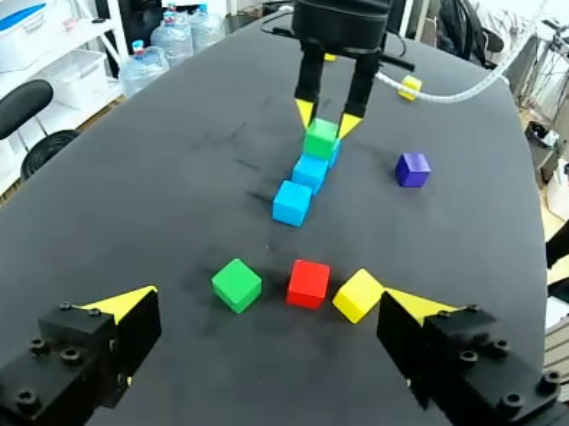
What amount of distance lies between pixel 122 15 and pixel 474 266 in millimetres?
1859

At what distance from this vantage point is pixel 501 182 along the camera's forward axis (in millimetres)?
373

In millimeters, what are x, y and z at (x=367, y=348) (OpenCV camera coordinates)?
(72, 119, 239)

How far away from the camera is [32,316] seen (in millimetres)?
215

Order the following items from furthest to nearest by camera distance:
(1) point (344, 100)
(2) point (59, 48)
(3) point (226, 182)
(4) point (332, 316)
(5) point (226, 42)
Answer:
(2) point (59, 48) → (5) point (226, 42) → (1) point (344, 100) → (3) point (226, 182) → (4) point (332, 316)

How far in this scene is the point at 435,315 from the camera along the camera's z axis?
79mm

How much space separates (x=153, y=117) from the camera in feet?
1.328

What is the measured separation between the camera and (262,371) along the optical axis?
22.4 centimetres

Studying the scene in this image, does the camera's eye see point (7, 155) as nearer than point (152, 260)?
No

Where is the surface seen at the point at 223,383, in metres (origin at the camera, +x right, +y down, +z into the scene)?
(-0.047, 0.139, 0.215)

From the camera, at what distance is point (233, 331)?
243 mm

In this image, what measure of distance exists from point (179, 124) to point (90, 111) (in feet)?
4.596

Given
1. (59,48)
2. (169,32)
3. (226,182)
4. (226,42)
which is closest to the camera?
(226,182)

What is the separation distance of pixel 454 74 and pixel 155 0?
69.05 inches

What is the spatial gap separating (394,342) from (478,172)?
39.4 cm

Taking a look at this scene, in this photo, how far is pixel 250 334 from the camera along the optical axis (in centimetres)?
24.3

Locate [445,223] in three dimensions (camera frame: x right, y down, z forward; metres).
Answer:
(0.190, 0.016, 0.323)

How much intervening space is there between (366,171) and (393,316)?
28.9 cm

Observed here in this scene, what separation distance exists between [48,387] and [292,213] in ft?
0.862

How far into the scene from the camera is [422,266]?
0.949ft

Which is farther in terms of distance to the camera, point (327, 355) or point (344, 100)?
point (344, 100)

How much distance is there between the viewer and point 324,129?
31.4 cm

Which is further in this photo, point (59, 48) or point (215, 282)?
point (59, 48)
